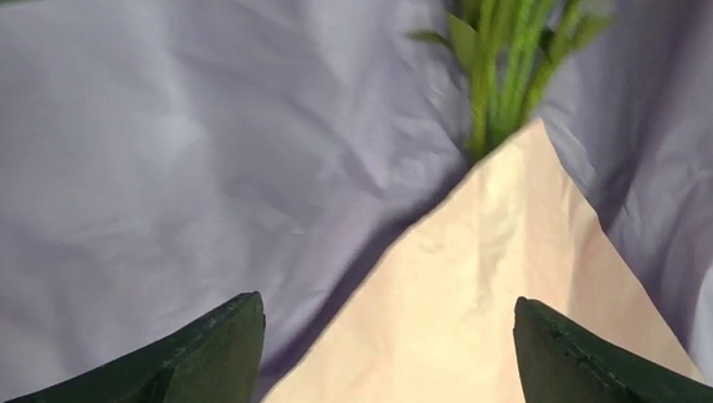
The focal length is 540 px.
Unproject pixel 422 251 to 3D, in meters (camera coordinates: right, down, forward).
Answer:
(0.038, 0.028, 0.297)

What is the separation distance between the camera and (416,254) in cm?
29.5

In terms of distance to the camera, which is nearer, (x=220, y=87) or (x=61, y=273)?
(x=61, y=273)

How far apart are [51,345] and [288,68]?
6.93 inches

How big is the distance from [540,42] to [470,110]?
6.2cm

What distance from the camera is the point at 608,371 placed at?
85 mm

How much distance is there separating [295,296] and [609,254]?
19.2 cm

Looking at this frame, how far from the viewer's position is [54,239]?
25.0cm

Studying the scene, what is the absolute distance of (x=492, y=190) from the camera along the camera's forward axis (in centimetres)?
31.0

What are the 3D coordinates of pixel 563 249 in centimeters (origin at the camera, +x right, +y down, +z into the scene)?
(13.1, 3.1, 32.9)

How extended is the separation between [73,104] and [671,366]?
1.124 ft

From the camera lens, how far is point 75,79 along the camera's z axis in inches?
9.89

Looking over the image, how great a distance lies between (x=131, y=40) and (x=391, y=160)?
0.146 meters

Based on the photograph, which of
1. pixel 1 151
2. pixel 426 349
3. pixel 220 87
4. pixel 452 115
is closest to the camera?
pixel 1 151

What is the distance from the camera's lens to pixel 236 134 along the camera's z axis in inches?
11.08

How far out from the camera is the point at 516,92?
12.92 inches

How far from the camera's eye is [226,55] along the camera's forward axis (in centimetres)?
27.8

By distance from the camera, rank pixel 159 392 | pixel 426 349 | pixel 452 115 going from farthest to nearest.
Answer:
pixel 452 115
pixel 426 349
pixel 159 392

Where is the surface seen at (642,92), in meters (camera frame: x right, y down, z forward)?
(0.192, -0.073, 0.350)

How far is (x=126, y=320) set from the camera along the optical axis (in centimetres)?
26.4

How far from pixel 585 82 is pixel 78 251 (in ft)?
1.071

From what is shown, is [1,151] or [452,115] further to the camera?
[452,115]

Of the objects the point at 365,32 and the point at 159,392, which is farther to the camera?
the point at 365,32
